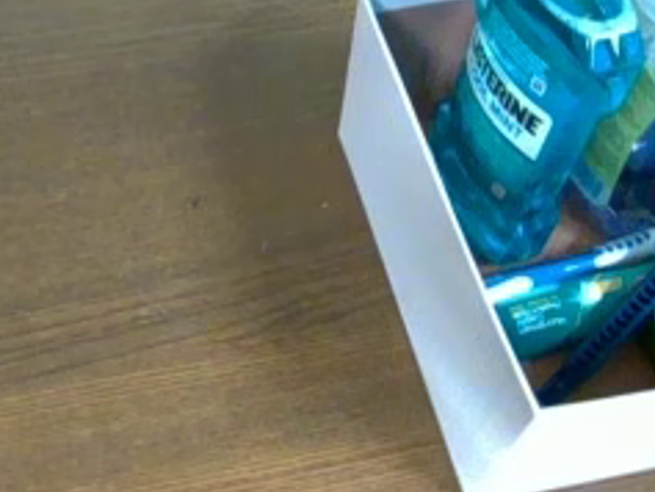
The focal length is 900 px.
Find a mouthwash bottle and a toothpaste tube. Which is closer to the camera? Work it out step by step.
Mouthwash bottle: pixel (554, 59), depth ≈ 30.0 cm
Toothpaste tube: pixel (554, 316), depth ≈ 37.0 cm
Depths: 30.0 < 37.0
Closer to the camera: mouthwash bottle
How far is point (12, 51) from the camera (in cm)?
48.2
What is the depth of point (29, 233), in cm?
41.8
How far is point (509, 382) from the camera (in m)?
0.277
